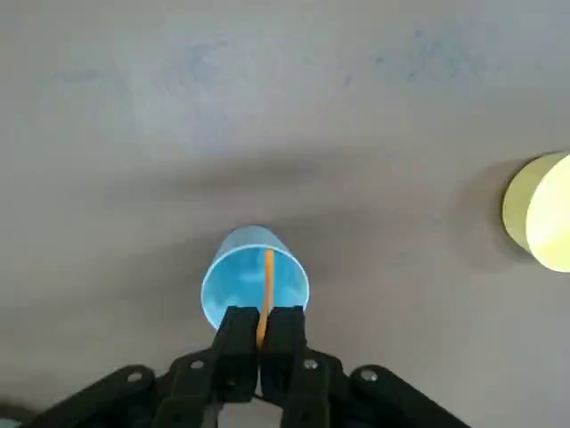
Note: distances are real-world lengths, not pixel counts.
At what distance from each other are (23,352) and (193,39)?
1.037 ft

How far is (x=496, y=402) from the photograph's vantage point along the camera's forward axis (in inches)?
16.49

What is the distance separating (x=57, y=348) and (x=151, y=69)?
0.266 meters

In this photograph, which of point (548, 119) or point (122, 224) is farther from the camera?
point (548, 119)

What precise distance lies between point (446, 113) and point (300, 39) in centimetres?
14.9

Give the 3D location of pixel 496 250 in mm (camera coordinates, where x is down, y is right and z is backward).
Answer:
(34, 221, -361)

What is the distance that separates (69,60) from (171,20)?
0.083 meters

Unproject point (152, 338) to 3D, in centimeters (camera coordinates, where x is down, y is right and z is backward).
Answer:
(11.6, -12.9, -32.9)

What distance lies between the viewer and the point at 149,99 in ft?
0.903

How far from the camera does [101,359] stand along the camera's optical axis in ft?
1.072

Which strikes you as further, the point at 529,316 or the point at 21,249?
the point at 529,316

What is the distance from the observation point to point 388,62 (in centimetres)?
29.6

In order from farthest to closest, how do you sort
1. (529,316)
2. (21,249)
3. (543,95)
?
(529,316), (543,95), (21,249)

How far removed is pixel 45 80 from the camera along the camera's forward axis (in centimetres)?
26.1

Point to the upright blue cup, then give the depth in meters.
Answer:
(256, 277), 0.320 meters

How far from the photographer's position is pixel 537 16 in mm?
305

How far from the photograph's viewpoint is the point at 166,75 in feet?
0.894

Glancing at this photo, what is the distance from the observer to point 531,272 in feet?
1.233
